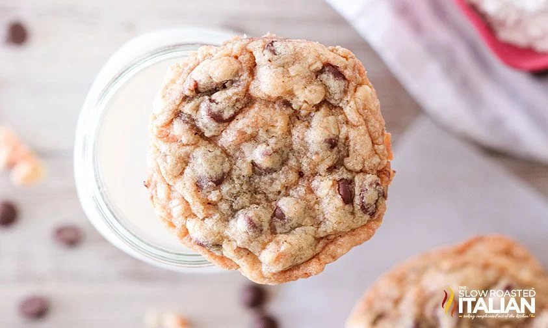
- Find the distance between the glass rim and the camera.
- Roughly 335mm from the viewpoint.
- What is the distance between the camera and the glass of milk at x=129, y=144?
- It's roughly 341mm from the lens.
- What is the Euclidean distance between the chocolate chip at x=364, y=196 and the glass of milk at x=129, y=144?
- roughly 98mm
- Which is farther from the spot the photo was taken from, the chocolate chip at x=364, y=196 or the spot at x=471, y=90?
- The more distant is the spot at x=471, y=90.
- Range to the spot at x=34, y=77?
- It's roughly 423mm from the lens.
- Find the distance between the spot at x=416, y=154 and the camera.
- 441mm.
